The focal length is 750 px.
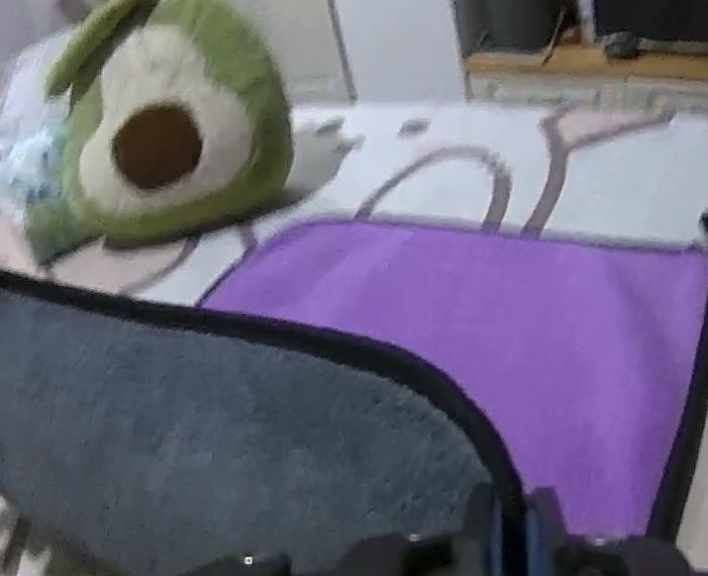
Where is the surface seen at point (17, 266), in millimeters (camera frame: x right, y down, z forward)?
(-281, -21, 580)

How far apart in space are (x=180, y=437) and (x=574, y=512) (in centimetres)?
14.5

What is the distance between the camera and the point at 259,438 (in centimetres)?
18.1

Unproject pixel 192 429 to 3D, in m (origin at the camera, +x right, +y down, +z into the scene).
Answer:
(-0.044, 0.037, 0.194)

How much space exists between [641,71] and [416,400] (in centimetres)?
201.2

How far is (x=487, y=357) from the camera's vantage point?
33.8cm

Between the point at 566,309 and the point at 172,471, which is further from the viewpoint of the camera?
the point at 566,309

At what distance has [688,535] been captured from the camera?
23.7 centimetres

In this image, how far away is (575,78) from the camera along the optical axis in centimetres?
201.9

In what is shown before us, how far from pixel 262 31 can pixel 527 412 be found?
98.61 inches

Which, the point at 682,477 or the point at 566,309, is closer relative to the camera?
the point at 682,477

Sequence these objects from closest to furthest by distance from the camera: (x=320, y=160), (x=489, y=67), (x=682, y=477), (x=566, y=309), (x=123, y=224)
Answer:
(x=682, y=477), (x=566, y=309), (x=123, y=224), (x=320, y=160), (x=489, y=67)

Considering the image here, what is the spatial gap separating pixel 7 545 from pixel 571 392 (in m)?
0.278

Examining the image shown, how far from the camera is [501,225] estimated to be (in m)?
0.434

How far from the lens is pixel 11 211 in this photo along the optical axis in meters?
0.550

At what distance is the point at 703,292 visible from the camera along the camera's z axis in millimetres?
335

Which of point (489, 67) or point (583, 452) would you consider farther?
point (489, 67)

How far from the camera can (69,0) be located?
1.169 meters

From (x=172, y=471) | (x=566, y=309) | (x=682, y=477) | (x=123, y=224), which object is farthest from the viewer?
(x=123, y=224)

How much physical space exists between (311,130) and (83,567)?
16.70 inches

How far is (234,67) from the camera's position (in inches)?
19.85

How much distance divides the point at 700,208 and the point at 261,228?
0.934 ft

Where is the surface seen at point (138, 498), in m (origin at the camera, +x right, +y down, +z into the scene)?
(-0.065, 0.060, 0.210)
